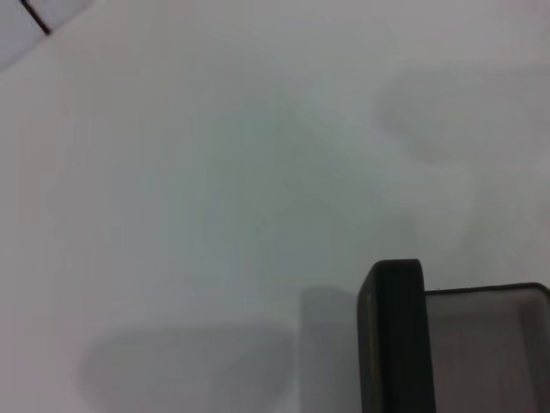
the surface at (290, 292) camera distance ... 29.9 cm
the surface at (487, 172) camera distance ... 30.9 cm
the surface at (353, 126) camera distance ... 32.8 cm
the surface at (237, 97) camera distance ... 34.5 cm
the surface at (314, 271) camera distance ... 30.2 cm
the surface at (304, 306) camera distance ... 29.6 cm
